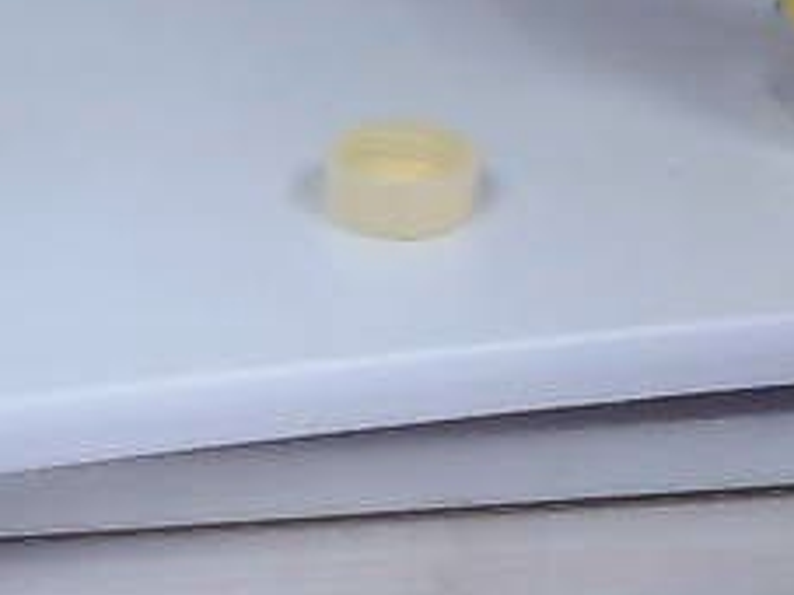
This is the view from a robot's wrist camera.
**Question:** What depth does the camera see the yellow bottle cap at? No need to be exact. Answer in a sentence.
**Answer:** The image puts the yellow bottle cap at a depth of 13 in.

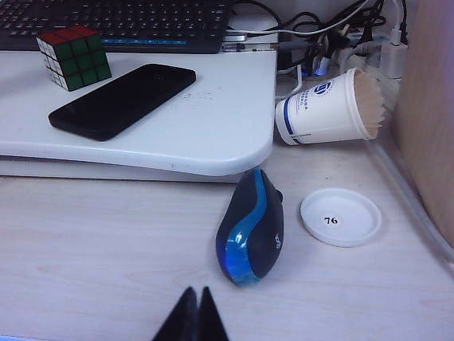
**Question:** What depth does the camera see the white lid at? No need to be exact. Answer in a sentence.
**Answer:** The image puts the white lid at a depth of 13 in.

